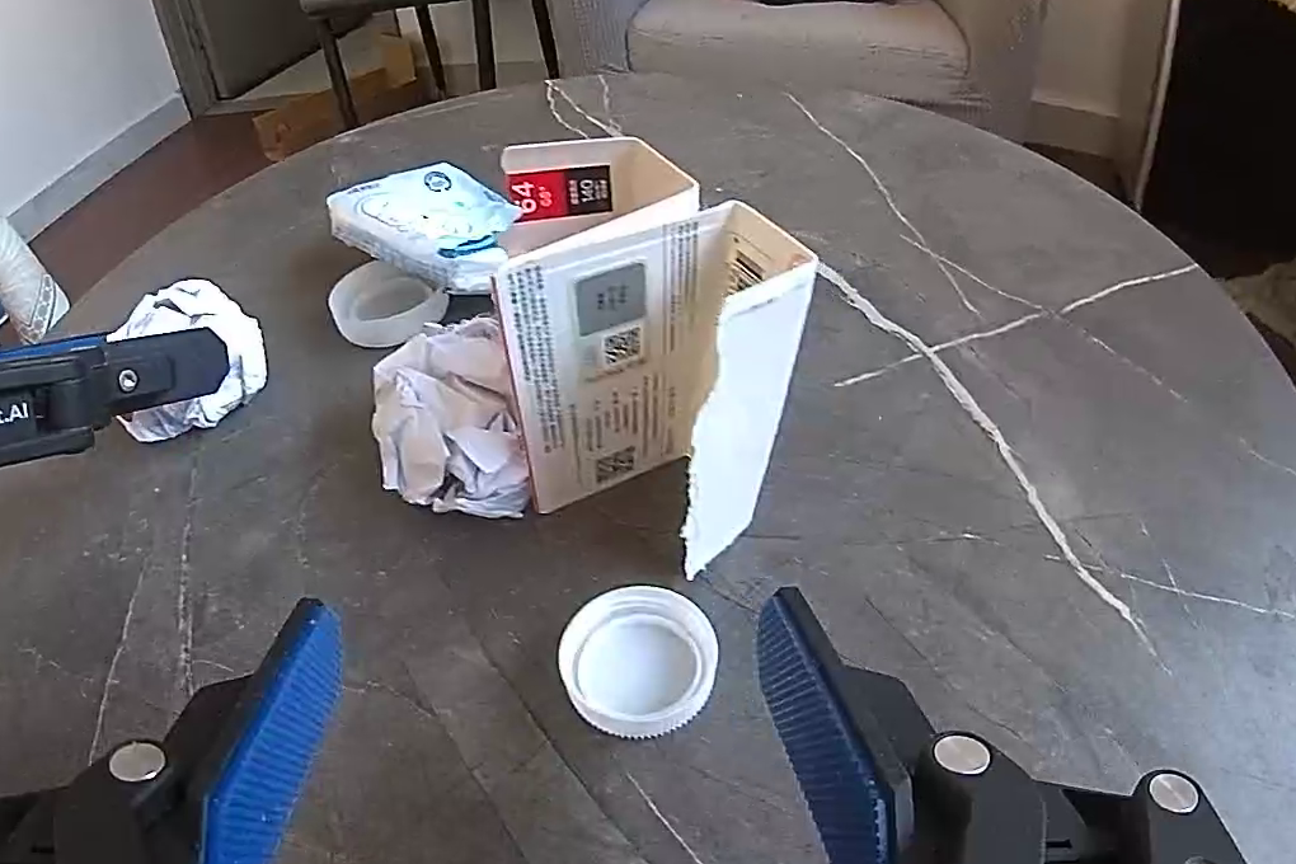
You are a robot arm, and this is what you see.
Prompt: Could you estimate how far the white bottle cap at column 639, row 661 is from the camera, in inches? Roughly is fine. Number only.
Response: 6

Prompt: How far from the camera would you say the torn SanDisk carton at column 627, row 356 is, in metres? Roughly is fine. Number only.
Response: 0.16

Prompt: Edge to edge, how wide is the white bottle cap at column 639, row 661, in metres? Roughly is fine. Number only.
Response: 0.03

